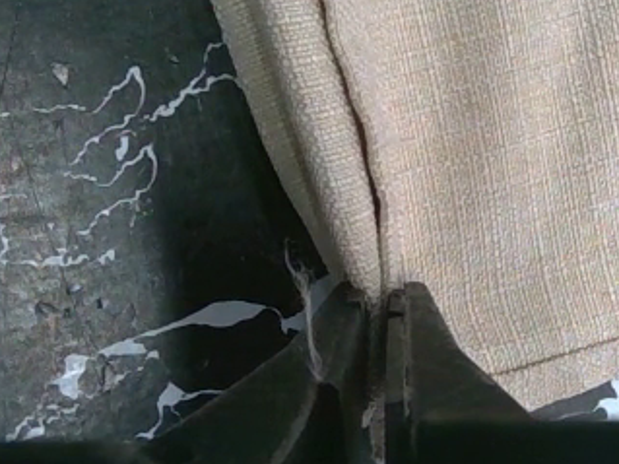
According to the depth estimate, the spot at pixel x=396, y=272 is 15 cm from the camera.
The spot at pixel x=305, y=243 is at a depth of 15 cm.
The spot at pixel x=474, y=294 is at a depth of 15 cm.
